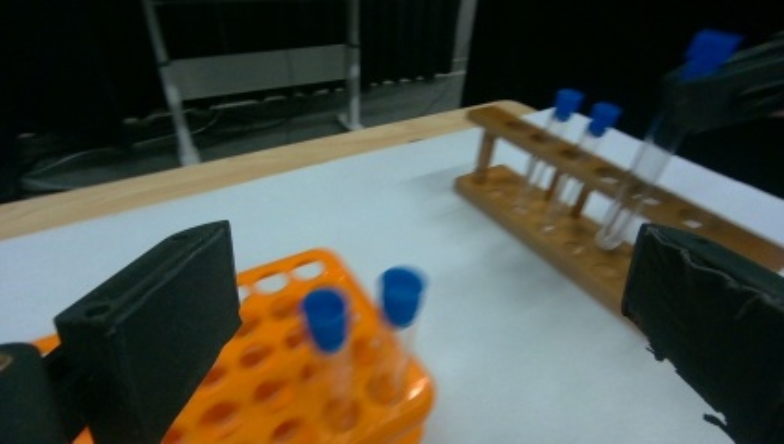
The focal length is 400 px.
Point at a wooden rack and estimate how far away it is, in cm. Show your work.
Pixel: (594, 267)
Opposite edges: (522, 240), (583, 158)
Size in pixels = √((583 - 522)² + (240 - 158)²) = 102 px
Actual size ≈ 8.5 cm
Distance = focal length · actual size / size in pixels = 400 · 8.5 / 102 = 33.3 cm
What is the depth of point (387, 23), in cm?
226.1
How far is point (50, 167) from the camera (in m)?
1.575
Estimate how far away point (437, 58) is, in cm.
258.5
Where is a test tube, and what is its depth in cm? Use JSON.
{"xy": [605, 111], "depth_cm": 27.1}
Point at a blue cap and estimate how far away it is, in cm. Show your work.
Pixel: (322, 304)
Opposite edges: (324, 289), (324, 350)
Size in pixels = 350 - 289 = 61 px
Actual size ≈ 2.1 cm
Distance = focal length · actual size / size in pixels = 400 · 2.1 / 61 = 13.8 cm
